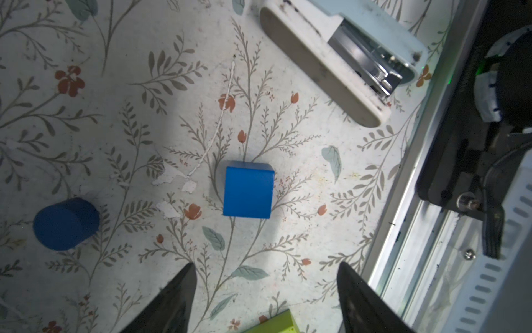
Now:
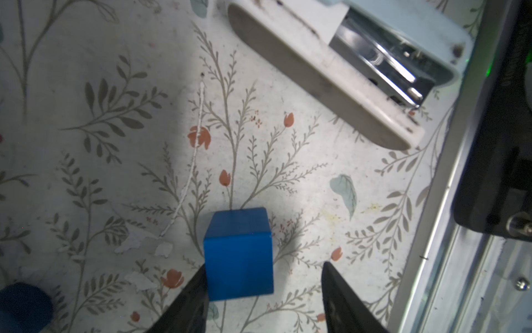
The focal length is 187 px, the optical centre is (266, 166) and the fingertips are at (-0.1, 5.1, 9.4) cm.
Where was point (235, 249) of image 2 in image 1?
[249, 179]
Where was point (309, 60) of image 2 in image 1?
[313, 51]
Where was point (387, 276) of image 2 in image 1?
[361, 235]
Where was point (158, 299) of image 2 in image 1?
[179, 227]
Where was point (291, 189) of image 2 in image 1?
[291, 152]
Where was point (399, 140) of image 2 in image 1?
[372, 116]
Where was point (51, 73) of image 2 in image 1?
[127, 42]
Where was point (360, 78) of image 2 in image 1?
[347, 67]
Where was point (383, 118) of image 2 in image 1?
[361, 97]
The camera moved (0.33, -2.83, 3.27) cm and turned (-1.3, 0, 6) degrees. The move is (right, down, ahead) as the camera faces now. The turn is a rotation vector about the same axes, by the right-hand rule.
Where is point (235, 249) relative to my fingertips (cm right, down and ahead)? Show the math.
Same point in image 1: (249, 179)
Lens distortion: small
Without the rotation = (249, 179) rotated by (1.3, 0, -6) degrees = (250, 176)
Parallax in y = 176 - 249 = -73 px
Pixels from centre = 176 - 166 = 10 px
Depth = (focal length * move down - pixels from centre * move ahead) / parallax = (187 * (-2.83) - 10 * 3.27) / (-73) = (-529.21 - 32.7) / (-73) = -561.91 / (-73) = 7.7 cm
Right of the camera ≈ -1.3 cm
Down from the camera ≈ 3.2 cm
From the fingertips = (right, down, depth) - fingertips = (-1.3, 3.2, 7.7) - (-0.1, 5.1, 9.4) = (-1.2, -1.9, -1.7) cm
Is that point where the fingertips would close? no
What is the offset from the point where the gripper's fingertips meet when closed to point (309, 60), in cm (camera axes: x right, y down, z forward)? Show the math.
Same point in image 1: (313, 51)
Lens distortion: small, but non-square pixels can throw off triangulation
Depth by eye ≈ 7.5 cm
Right of the camera ≈ 1.7 cm
Down from the camera ≈ -3.9 cm
From the fingertips = (right, down, depth) - fingertips = (1.7, -3.9, 7.5) - (-0.1, 5.1, 9.4) = (1.8, -9.0, -1.9) cm
Is that point where the fingertips would close? no
